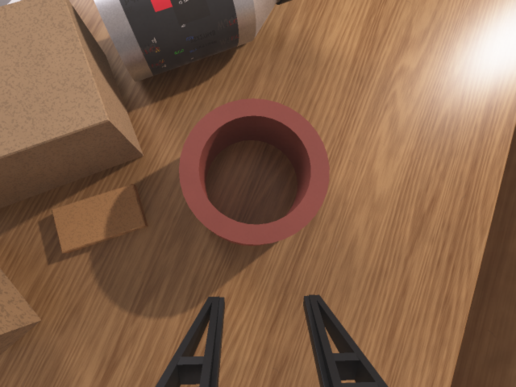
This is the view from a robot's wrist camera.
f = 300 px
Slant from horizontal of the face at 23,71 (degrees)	0°
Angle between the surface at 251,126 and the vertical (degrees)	0°
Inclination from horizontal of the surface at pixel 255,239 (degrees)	0°
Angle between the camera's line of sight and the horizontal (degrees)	79°
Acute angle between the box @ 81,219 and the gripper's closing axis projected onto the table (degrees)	19°
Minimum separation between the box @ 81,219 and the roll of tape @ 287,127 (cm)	3.8 cm
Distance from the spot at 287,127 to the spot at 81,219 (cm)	16.8 cm
